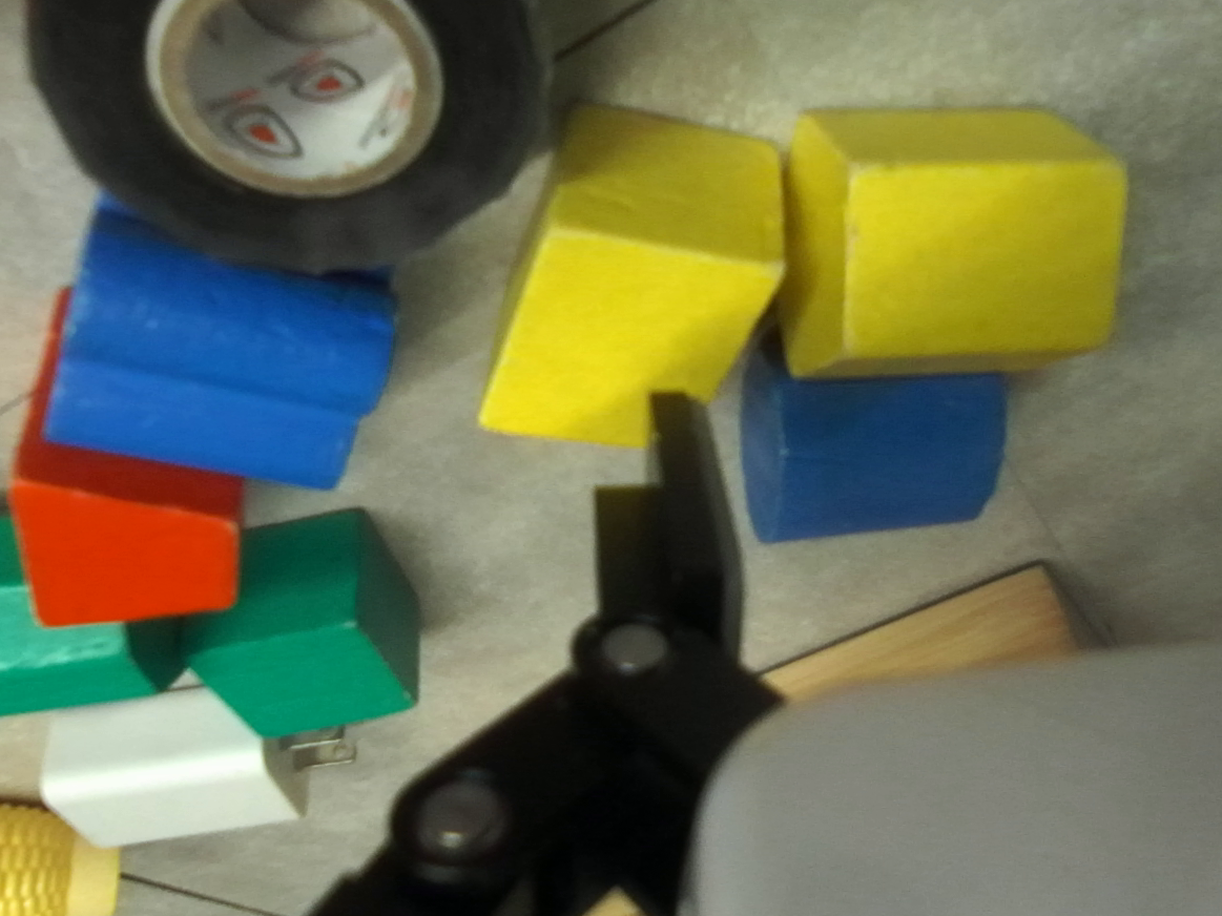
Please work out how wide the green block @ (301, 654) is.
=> Somewhere near 1.9 inches.
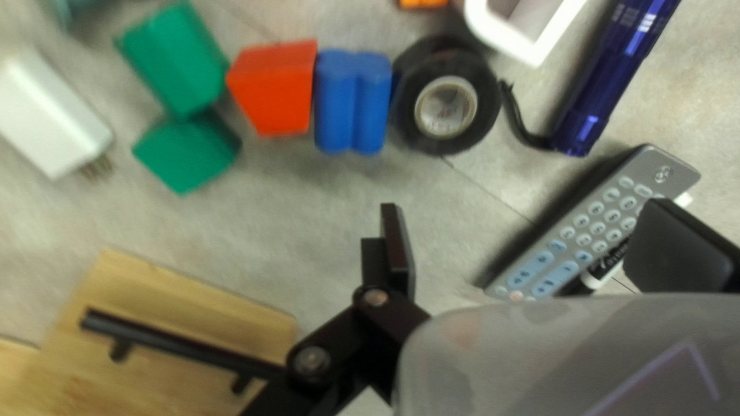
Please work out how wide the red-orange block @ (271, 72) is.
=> Somewhere near 1.4 inches.
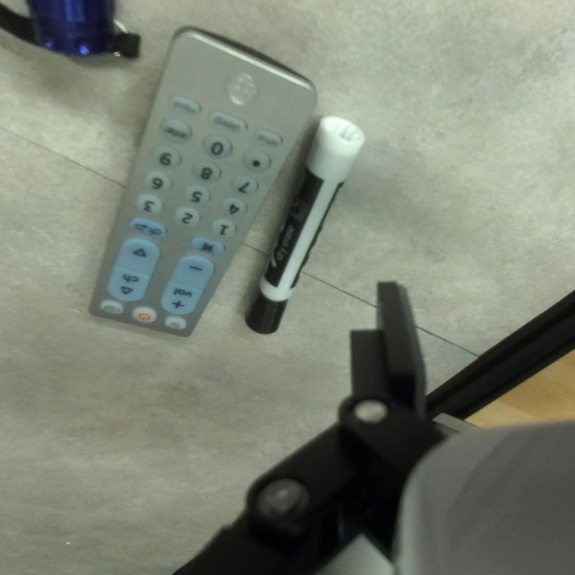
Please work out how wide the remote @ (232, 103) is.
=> Somewhere near 1.9 inches.
